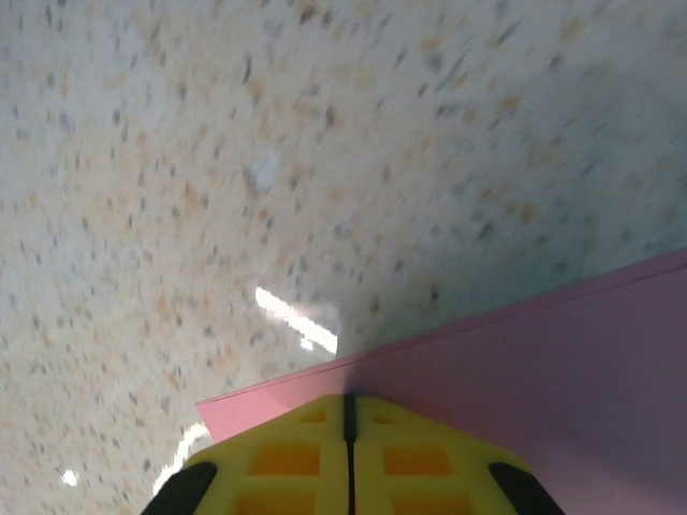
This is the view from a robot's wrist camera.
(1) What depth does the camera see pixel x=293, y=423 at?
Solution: 3.0 inches.
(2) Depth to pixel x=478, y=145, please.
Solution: 2.9 inches.
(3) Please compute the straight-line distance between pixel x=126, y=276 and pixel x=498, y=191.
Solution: 3.6 inches.
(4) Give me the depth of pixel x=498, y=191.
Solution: 2.9 inches.
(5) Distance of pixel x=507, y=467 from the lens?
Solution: 2.4 inches.
